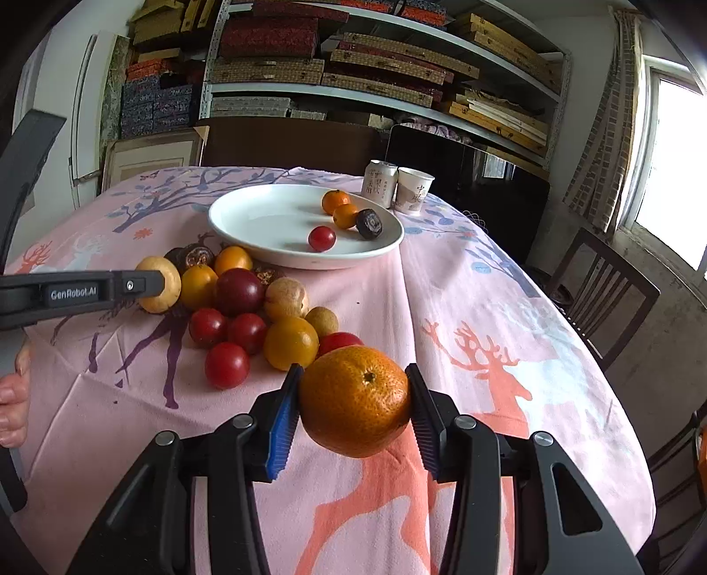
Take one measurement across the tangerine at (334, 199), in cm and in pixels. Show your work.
True size ≈ 4.3 cm
Edge pixels: (322, 208), (345, 192)
Size in the image = √((345 − 322)² + (208 − 192)²) = 28 px
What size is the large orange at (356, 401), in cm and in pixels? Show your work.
True size ≈ 4.1 cm
Edge pixels: (298, 401), (410, 401)
Size in the image = 410 − 298 = 112 px
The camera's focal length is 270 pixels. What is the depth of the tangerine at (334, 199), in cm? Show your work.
Depth = focal length × true size ÷ size in the image = 270 × 4.3 ÷ 28 = 41.5 cm
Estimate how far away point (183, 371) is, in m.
0.157
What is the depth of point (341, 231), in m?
0.370
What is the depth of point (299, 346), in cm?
16.8
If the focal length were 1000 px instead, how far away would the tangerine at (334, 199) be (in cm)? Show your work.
Depth = focal length × true size ÷ size in the image = 1000 × 4.3 ÷ 28 = 153.6 cm
